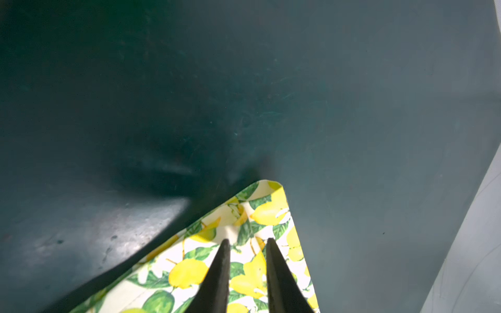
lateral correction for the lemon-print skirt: left
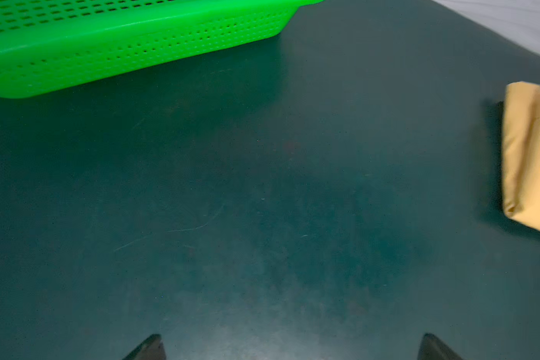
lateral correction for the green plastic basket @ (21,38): left
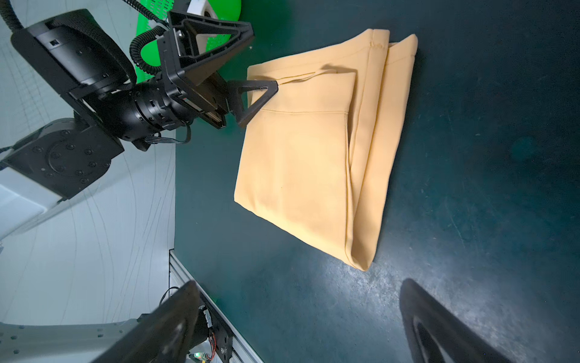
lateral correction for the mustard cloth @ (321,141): right
